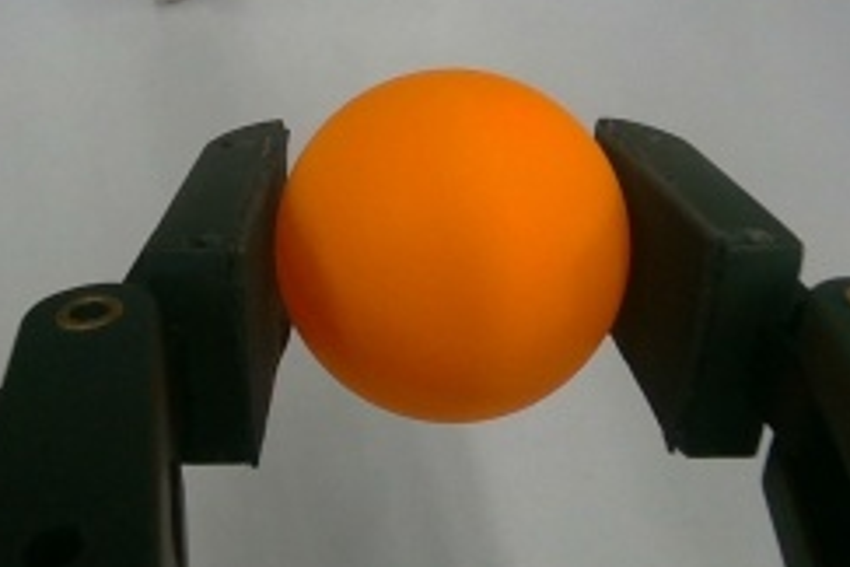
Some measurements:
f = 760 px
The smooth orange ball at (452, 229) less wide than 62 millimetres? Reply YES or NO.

YES.

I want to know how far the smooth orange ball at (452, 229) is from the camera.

0.082 metres.

